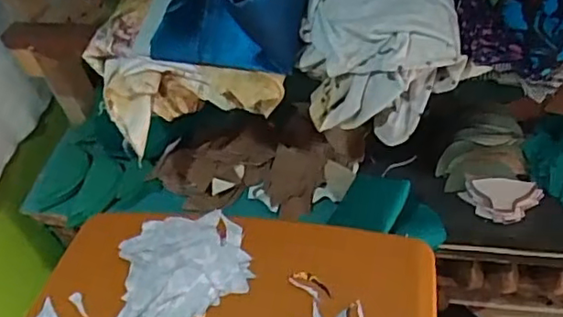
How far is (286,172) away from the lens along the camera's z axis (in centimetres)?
94.6

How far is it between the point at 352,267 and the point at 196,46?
32.7cm

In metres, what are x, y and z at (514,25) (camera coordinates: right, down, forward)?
(0.267, -0.153, 0.654)

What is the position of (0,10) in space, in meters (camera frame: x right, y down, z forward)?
(-0.434, -0.231, 0.969)

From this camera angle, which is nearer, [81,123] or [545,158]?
[545,158]

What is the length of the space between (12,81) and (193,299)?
1.875 feet

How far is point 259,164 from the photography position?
98.6cm

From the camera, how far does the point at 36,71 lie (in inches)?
36.82

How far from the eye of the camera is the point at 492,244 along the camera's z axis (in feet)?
2.724

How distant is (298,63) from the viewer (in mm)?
713

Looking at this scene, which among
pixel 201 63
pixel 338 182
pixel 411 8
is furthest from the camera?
pixel 338 182

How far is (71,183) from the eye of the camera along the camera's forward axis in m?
1.026

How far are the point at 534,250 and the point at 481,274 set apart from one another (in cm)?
19.3

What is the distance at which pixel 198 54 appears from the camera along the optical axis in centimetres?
72.6

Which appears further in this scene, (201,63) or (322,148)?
(322,148)

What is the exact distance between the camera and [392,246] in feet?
2.358

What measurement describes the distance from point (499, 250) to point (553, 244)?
7.5 centimetres

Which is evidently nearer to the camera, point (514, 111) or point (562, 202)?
point (562, 202)

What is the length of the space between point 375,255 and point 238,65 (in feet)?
0.925

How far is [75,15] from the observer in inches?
40.00

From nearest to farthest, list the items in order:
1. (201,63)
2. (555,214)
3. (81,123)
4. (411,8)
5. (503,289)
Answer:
(411,8) < (201,63) < (555,214) < (503,289) < (81,123)

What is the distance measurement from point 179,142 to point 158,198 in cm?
9.7

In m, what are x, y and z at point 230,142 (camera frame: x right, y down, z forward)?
(-0.083, -0.027, 1.001)
